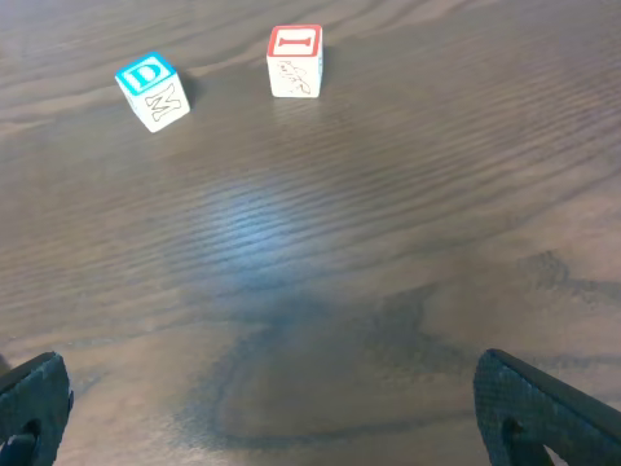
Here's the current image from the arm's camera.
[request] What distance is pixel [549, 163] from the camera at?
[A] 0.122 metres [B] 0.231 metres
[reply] B
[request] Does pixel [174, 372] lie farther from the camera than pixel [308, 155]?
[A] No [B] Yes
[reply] A
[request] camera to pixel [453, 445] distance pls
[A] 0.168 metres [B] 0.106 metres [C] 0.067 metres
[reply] A
